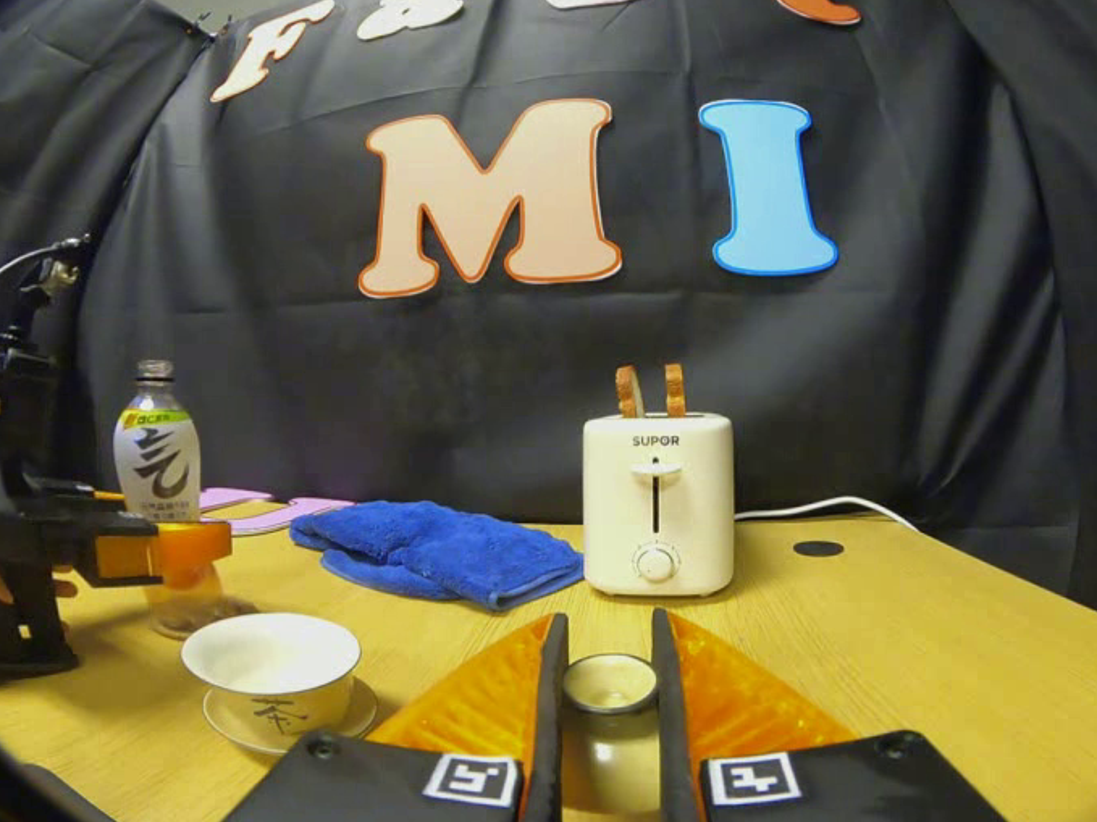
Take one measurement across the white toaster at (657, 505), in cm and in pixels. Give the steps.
Actual span: about 13.2 cm
Opposite edges: (584, 505), (732, 505)
Apparent span = 732 - 584 = 148 px
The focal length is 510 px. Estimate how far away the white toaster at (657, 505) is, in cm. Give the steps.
Distance from the camera = focal length * actual span / apparent span = 510 * 13.2 / 148 = 45.5 cm
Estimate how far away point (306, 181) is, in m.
0.715
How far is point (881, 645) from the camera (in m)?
0.300
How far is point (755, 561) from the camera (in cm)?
54.0
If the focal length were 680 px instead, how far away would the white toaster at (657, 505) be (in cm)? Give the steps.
Distance from the camera = focal length * actual span / apparent span = 680 * 13.2 / 148 = 60.6 cm
